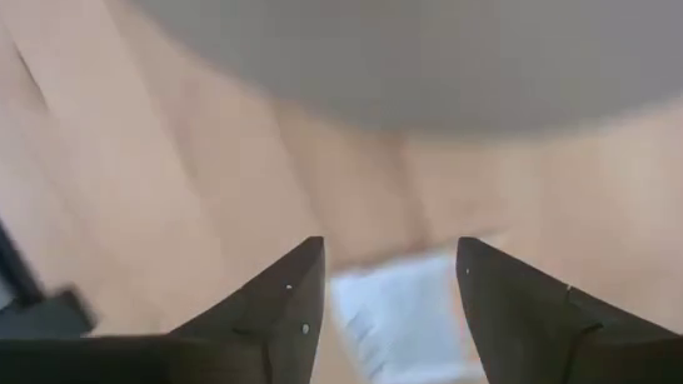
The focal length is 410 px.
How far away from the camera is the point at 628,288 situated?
0.554 feet

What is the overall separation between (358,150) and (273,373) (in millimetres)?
116

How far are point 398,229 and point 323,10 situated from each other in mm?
93

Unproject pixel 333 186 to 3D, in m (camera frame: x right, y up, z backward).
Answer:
(-0.003, 0.002, -0.174)

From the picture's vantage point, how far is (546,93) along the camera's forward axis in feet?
0.482

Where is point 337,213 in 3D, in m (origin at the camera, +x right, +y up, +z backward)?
(-0.002, -0.009, -0.177)

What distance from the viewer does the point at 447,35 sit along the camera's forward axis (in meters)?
0.146

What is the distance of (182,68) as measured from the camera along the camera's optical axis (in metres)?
0.166

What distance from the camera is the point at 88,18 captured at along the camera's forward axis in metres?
0.166

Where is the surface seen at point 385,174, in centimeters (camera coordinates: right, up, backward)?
(1.9, 0.7, -16.8)

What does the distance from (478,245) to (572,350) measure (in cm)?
3.9

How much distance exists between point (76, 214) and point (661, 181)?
0.838 feet

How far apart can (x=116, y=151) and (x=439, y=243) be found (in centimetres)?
14.8

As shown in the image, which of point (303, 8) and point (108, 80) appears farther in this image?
point (108, 80)

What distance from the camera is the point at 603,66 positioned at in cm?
14.1

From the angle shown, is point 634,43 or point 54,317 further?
point 54,317

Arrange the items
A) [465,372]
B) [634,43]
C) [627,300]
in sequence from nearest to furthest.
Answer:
[634,43], [627,300], [465,372]

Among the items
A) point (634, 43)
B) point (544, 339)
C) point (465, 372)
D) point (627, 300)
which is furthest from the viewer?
point (465, 372)

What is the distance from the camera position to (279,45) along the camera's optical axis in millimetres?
156

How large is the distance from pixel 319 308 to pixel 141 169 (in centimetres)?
12.8

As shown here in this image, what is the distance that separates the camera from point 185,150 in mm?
178

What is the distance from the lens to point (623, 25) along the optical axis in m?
0.136

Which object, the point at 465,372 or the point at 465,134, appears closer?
the point at 465,134
